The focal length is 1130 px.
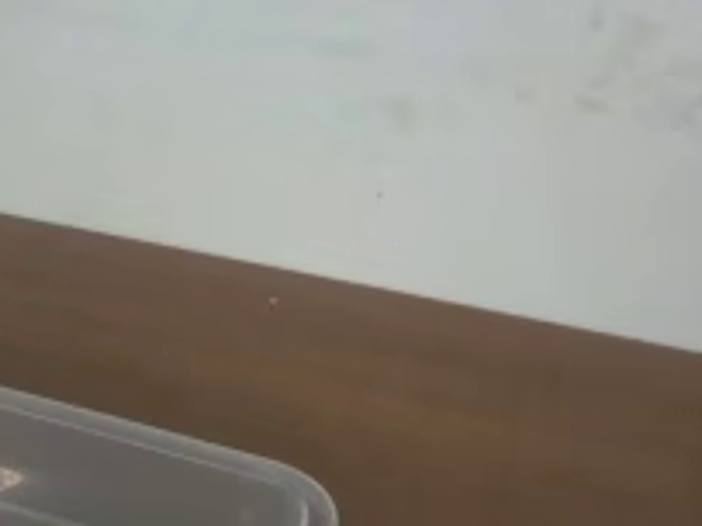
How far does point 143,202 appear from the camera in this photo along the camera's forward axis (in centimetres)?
65.2

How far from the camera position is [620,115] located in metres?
0.599

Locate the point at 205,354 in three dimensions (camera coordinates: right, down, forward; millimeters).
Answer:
(-70, 44, 543)

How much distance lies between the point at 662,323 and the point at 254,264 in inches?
8.45

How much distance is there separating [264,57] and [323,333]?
14.9 cm

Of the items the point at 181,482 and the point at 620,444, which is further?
the point at 620,444

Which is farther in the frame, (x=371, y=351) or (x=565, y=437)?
(x=371, y=351)

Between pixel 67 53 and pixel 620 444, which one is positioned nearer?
pixel 620 444

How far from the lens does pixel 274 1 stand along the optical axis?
60.0 centimetres

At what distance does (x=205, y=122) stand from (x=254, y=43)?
0.051 metres

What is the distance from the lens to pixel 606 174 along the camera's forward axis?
611 millimetres

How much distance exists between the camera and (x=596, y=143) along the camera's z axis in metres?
0.606

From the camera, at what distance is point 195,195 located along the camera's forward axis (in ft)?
2.117

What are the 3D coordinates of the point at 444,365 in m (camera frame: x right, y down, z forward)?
(0.043, 0.051, 0.579)

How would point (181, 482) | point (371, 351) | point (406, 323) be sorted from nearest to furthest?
point (181, 482) < point (371, 351) < point (406, 323)

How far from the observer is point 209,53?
61.4 centimetres

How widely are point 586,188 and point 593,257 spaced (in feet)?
0.123

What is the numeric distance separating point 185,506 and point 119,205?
1.319ft

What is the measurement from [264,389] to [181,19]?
0.698 ft

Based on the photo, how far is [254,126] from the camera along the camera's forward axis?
626 mm

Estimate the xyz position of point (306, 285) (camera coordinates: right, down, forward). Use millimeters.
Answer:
(-27, 13, 641)

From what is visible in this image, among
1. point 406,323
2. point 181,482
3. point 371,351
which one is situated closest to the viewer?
point 181,482

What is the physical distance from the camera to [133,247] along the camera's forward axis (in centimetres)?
64.9
